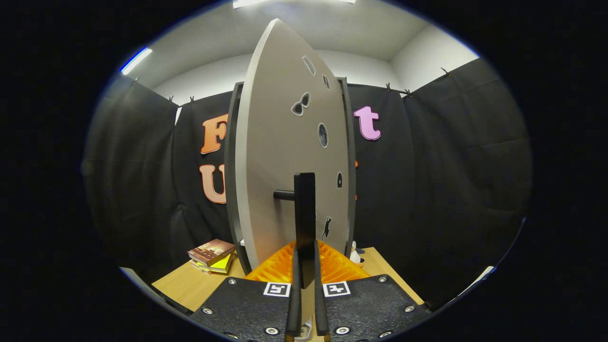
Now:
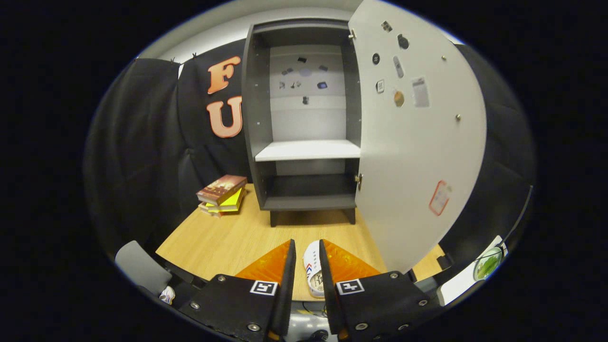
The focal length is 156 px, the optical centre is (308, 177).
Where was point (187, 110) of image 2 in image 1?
[181, 165]
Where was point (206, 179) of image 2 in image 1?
[198, 238]
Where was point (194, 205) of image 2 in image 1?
[185, 259]
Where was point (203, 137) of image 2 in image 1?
[196, 196]
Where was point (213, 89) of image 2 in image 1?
[206, 149]
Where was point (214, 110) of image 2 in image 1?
[206, 173]
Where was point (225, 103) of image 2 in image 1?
[216, 168]
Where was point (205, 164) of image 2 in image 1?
[197, 223]
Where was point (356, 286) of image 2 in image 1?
on the gripper
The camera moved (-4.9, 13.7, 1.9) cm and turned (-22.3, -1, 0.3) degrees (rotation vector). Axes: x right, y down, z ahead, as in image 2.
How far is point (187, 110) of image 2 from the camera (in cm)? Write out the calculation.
Match in image 1: (181, 165)
Lens distortion: too large to triangulate
Depth by eye ≈ 77.7 cm
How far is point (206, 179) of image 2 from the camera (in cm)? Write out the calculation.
Match in image 1: (198, 238)
Lens distortion: too large to triangulate
Depth by eye ≈ 100.8 cm
